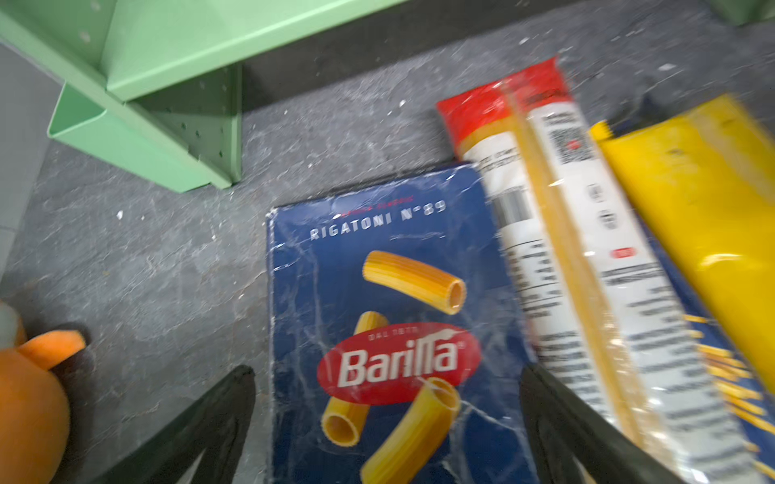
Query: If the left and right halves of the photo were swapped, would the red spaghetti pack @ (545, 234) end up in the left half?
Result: Yes
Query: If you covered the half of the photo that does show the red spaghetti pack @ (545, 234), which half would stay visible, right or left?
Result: Left
